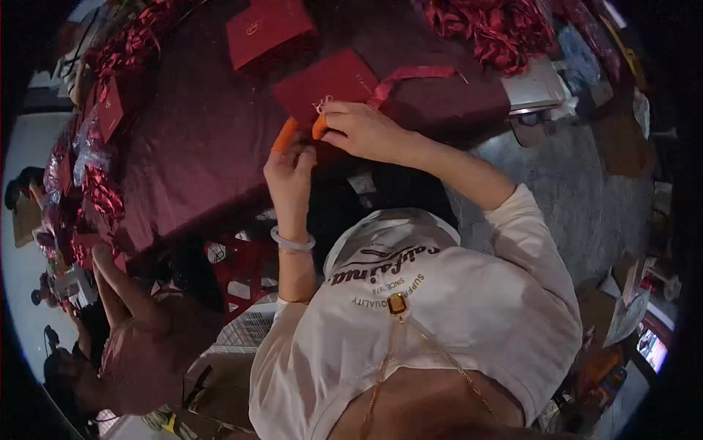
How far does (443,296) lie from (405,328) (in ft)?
0.170

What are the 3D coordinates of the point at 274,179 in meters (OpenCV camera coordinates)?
(-0.089, -0.056, 0.271)

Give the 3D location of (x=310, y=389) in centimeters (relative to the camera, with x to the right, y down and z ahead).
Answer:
(-3.2, 15.6, 16.8)

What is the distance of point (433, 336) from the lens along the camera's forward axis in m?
0.179

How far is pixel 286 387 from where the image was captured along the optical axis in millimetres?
176

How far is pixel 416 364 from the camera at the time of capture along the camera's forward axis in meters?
0.159

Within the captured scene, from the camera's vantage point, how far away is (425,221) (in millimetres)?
444

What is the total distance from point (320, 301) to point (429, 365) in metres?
0.142

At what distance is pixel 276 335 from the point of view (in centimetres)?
28.5

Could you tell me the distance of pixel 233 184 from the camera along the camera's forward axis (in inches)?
13.97

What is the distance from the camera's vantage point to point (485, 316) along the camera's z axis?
6.67 inches

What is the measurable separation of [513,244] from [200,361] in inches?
37.39

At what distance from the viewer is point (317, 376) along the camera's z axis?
0.581ft

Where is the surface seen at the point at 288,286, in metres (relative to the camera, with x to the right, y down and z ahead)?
(-0.090, 0.099, 0.341)

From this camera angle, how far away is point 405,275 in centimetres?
24.5

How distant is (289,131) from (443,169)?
216mm
